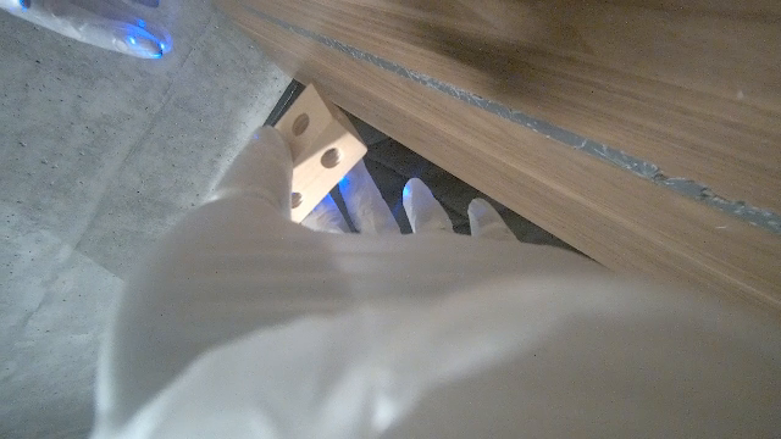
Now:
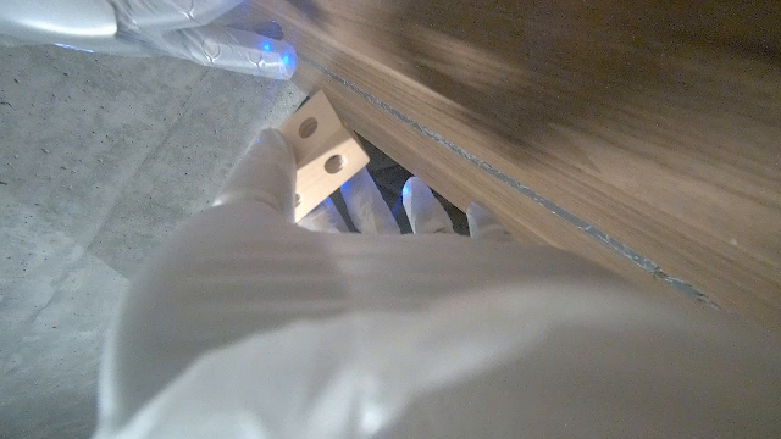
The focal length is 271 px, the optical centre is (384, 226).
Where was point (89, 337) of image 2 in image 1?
[85, 340]
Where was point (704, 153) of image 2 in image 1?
out of view
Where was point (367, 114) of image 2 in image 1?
[353, 77]
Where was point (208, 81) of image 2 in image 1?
[189, 66]
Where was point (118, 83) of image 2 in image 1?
[95, 70]
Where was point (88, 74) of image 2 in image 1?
[62, 62]
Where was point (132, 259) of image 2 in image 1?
[123, 257]
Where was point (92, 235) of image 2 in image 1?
[79, 234]
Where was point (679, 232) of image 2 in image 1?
[681, 106]
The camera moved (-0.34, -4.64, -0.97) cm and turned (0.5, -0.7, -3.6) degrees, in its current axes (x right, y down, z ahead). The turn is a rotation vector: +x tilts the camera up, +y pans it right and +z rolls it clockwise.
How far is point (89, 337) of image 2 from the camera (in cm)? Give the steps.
Match in image 1: (85, 340)
Lens distortion: small, but non-square pixels can throw off triangulation
Estimated depth ≈ 84.2 cm
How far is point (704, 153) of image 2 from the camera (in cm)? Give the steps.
Match in image 1: out of view, so can't triangulate
Estimated depth ≈ 9.9 cm
